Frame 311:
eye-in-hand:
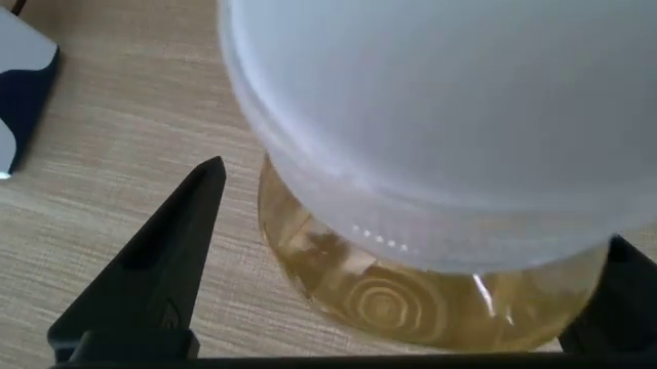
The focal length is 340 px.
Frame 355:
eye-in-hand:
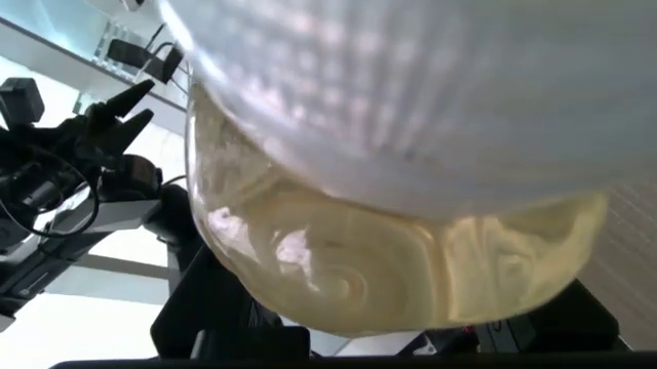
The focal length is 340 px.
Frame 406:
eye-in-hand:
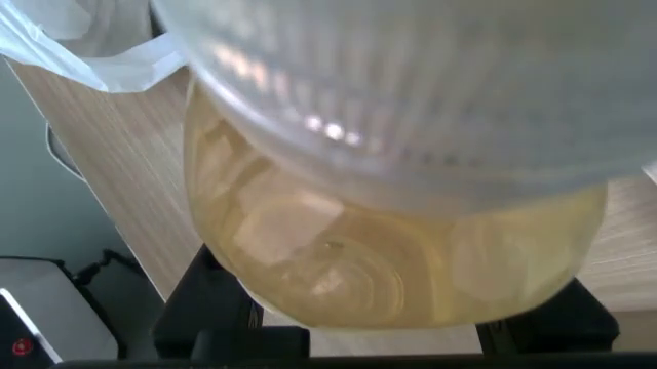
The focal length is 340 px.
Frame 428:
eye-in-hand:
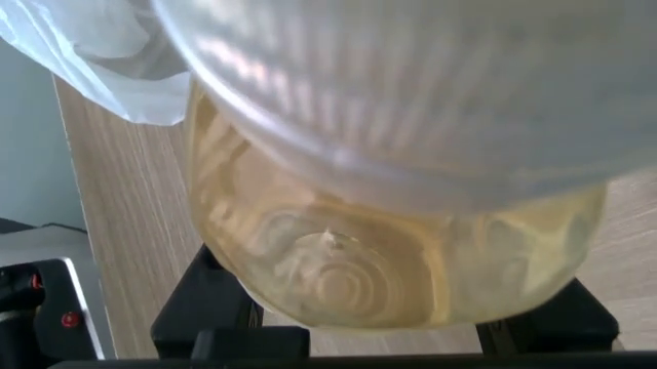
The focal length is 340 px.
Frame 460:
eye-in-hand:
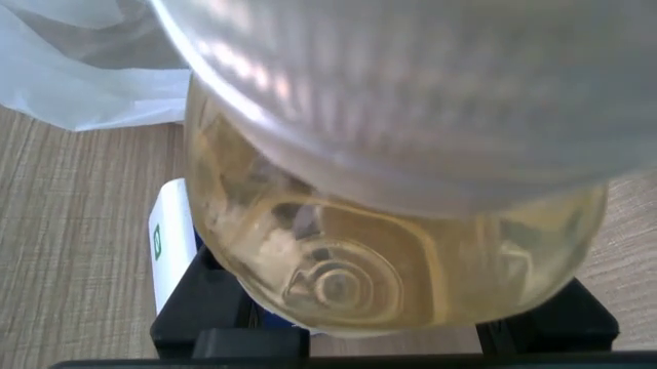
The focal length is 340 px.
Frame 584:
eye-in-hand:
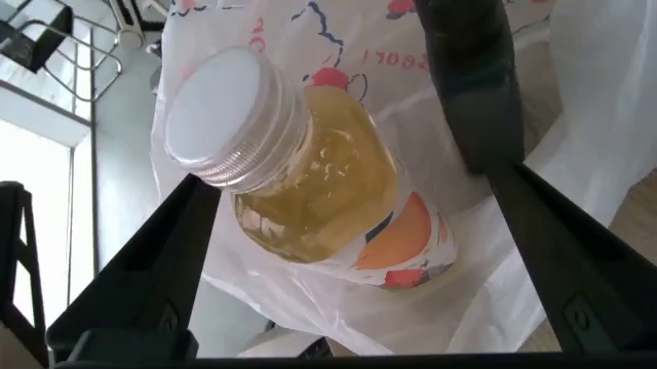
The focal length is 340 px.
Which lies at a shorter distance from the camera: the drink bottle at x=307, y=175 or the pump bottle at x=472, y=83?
the drink bottle
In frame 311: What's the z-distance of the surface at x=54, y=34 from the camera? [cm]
28.8 centimeters
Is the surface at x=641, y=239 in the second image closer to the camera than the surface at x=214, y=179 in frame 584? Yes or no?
no
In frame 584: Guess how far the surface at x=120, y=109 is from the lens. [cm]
220.7 centimeters
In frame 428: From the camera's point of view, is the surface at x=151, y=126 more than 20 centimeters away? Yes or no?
yes
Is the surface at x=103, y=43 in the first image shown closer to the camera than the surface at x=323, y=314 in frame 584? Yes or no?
no
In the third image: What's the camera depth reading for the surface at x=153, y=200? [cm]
35.6 centimeters
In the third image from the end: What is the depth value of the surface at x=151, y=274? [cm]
28.6 centimeters
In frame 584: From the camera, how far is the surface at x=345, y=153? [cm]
10.7 centimeters
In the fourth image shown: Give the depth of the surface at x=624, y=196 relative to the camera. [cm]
34.6 centimeters
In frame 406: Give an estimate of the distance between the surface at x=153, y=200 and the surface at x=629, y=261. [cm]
60.2 centimeters
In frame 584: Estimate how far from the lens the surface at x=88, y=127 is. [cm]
227.0 centimeters
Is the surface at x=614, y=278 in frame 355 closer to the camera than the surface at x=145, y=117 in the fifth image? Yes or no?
no
